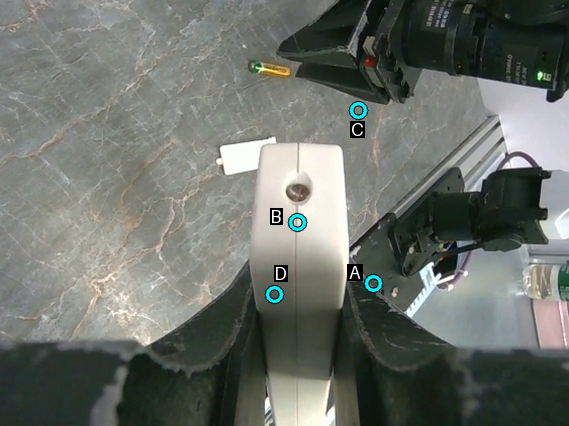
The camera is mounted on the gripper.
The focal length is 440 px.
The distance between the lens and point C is 48.2 cm.
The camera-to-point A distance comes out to 48.2 cm.
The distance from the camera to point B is 9.1 cm.
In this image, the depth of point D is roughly 9.3 cm.
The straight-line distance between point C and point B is 41.6 cm.
